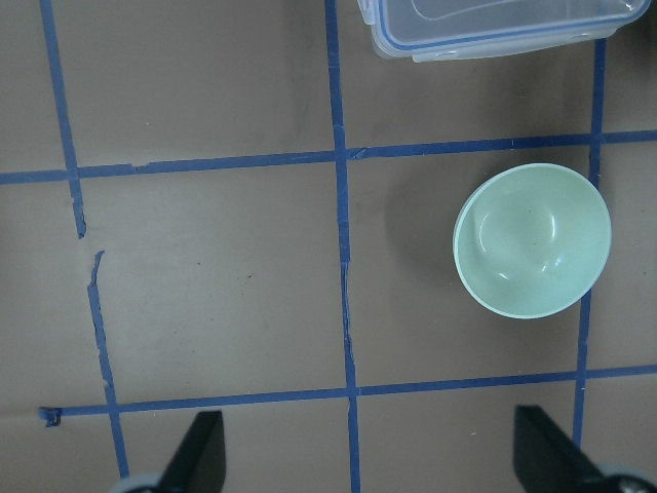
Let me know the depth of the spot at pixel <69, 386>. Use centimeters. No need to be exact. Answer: 48
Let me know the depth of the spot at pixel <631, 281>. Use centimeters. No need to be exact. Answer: 47
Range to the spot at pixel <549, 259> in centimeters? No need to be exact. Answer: 45
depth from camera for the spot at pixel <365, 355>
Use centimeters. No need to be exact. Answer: 48
